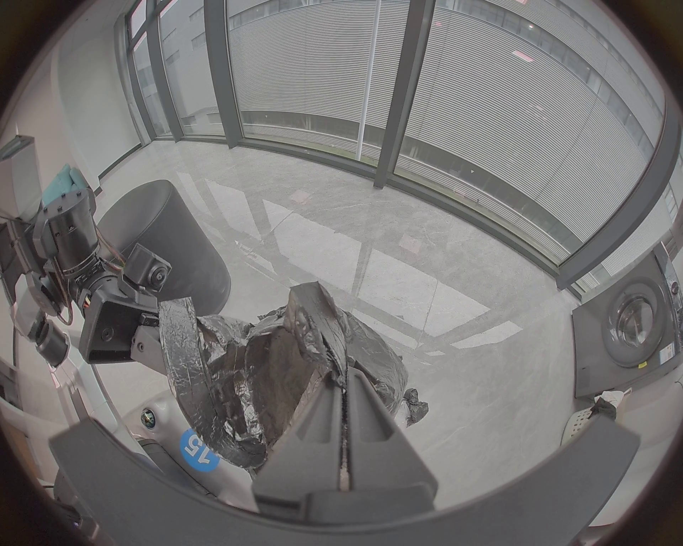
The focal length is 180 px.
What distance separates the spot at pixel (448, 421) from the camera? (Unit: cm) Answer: 46.6 cm
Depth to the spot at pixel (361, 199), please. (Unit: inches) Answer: 41.3 in
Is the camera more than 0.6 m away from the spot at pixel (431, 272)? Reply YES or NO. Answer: YES
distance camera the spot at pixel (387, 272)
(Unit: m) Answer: 0.778 m
